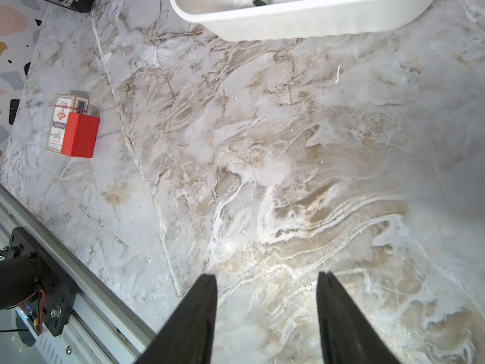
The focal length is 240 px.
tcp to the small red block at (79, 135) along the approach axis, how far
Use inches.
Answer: The small red block at (79, 135) is 10 inches ahead.
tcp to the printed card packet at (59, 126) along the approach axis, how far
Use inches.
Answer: The printed card packet at (59, 126) is 12 inches ahead.
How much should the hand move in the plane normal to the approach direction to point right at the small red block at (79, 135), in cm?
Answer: In gripper coordinates, pointing the fingers straight at the small red block at (79, 135) calls for a shift of 28 centimeters left and 6 centimeters down.
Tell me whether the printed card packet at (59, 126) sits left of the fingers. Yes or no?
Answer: Yes.
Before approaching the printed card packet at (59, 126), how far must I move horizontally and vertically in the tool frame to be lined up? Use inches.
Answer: To center the printed card packet at (59, 126) on the tool axis, the gripper moves 13 inches left and 2 inches down.
